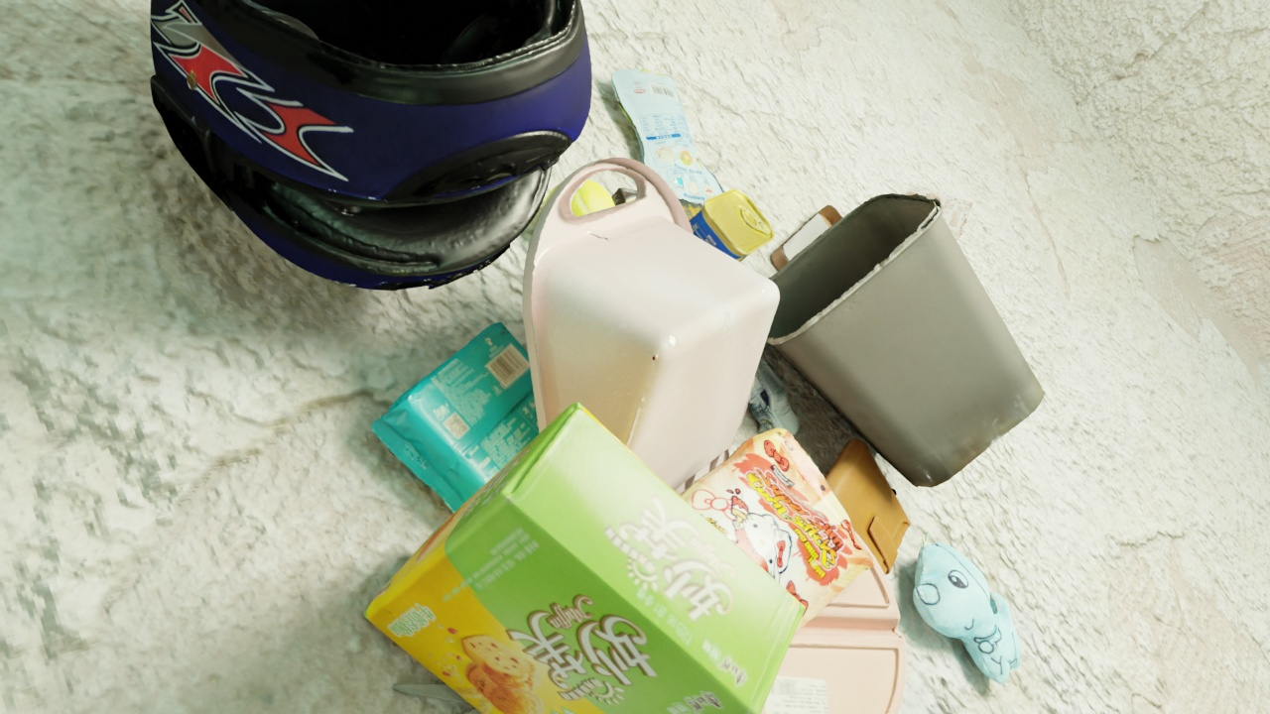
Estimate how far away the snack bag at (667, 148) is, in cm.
99.1
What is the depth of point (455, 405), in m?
0.611
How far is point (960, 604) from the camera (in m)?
0.856
